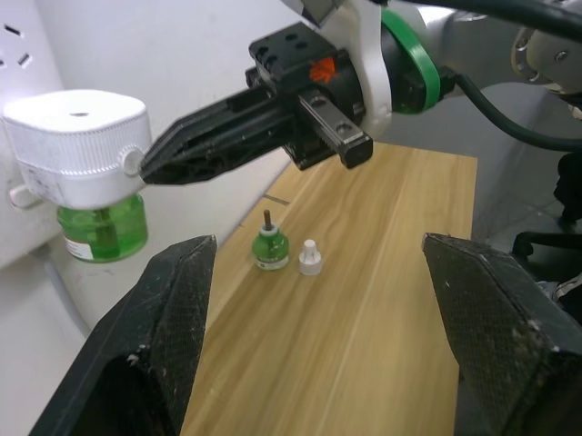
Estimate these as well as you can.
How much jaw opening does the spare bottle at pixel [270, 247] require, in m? About 0.041 m.
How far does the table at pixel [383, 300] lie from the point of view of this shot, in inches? About 15.2 in.
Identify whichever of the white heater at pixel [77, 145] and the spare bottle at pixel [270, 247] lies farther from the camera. The spare bottle.
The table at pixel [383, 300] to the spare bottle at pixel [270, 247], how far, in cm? About 14.2 cm.
